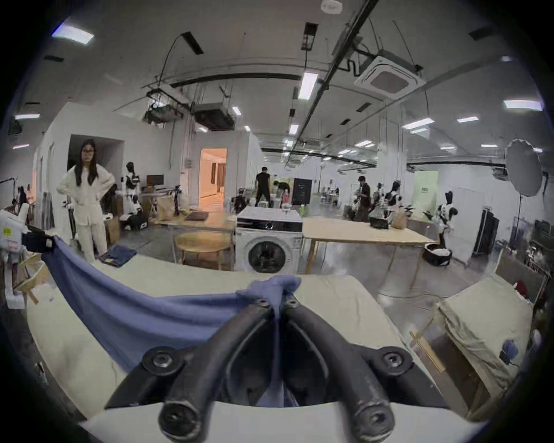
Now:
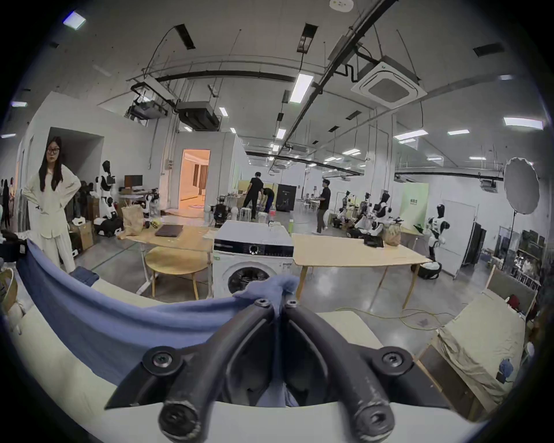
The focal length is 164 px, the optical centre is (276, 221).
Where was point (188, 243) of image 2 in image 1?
[215, 224]
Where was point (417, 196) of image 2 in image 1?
[428, 185]
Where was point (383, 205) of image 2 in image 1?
[393, 193]
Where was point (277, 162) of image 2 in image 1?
[292, 157]
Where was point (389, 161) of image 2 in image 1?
[401, 151]
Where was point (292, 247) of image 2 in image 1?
[301, 223]
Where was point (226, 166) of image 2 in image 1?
[243, 163]
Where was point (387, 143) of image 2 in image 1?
[398, 133]
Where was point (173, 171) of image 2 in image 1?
[192, 170]
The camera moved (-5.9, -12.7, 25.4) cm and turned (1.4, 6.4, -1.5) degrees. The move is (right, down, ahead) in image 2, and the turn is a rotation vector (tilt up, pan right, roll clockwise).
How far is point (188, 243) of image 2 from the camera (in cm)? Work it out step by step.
Match in image 1: (215, 224)
Lens distortion: too large to triangulate
Depth ~ 117.5 cm
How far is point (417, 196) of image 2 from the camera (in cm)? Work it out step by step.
Match in image 1: (428, 185)
Lens distortion: too large to triangulate
Depth ~ 340.5 cm
